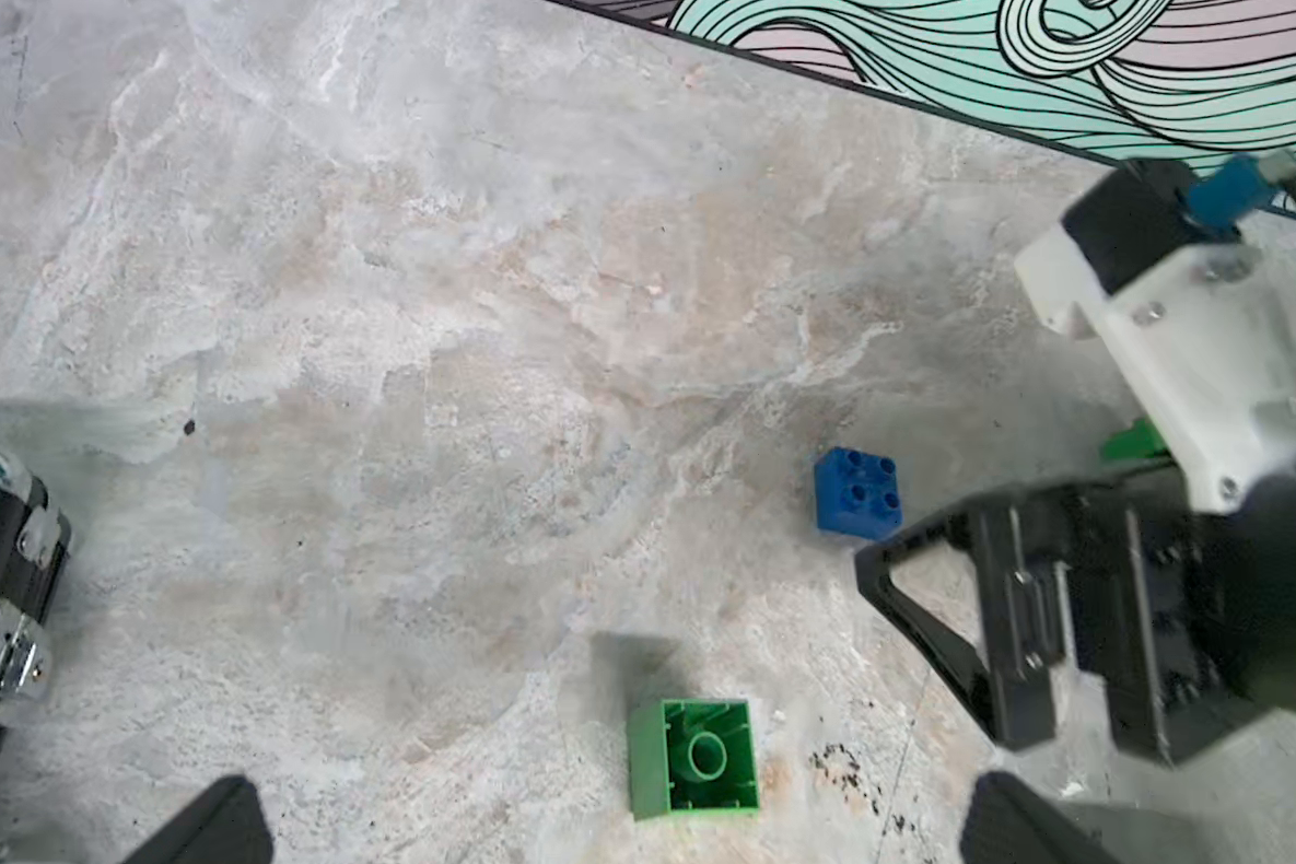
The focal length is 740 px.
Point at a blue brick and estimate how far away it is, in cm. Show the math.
Location: (851, 478)
Opposite edges: (815, 493), (898, 493)
Size in the image = 898 - 815 = 83 px
True size ~ 3.8 cm
Distance from the camera = focal length * true size / size in the image = 740 * 3.8 / 83 = 33.9 cm
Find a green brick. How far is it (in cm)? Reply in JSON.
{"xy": [690, 737], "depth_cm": 24.9}
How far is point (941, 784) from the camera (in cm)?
29.8
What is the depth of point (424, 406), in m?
0.324
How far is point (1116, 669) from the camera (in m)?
0.191
